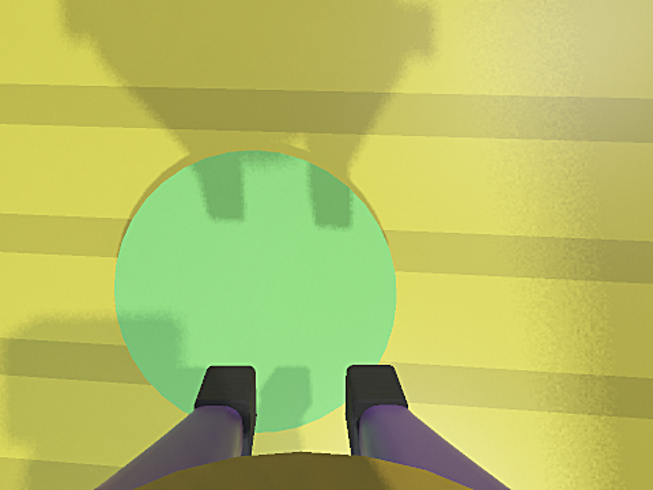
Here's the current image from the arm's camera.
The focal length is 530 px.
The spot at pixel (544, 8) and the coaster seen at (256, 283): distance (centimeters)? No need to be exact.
Estimated: 11 cm.
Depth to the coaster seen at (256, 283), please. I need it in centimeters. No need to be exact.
Looks like 16 cm.
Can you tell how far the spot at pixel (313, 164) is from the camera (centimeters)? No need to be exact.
Around 16 cm.
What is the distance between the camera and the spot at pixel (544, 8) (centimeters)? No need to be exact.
About 15 cm.
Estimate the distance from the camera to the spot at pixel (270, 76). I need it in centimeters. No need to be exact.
15 cm or so.
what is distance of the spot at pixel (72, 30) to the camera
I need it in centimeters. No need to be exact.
It's 16 cm away.
